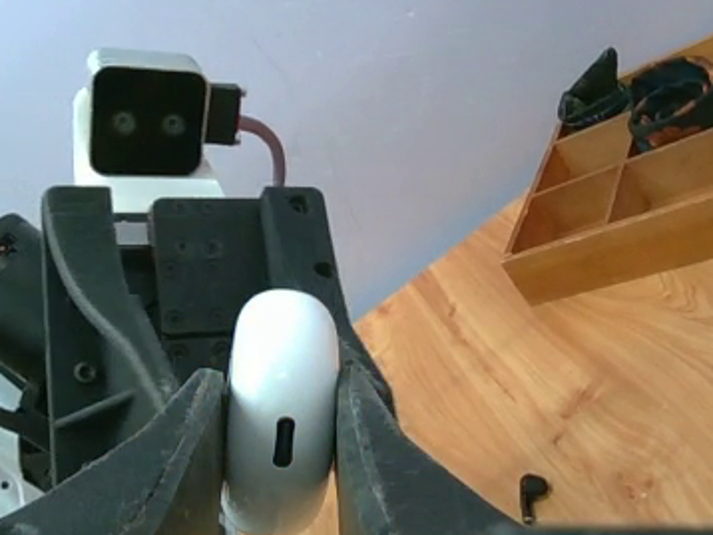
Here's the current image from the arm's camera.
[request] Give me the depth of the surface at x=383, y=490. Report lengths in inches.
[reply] I'd estimate 3.5 in.
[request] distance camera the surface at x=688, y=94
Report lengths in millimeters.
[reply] Depth: 633 mm.
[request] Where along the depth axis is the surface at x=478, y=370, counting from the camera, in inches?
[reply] Roughly 24.1 in.
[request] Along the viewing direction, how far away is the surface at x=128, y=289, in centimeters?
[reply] Approximately 22.0 cm.
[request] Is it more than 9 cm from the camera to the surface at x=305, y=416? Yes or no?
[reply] yes
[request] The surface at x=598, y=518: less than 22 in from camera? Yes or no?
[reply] yes
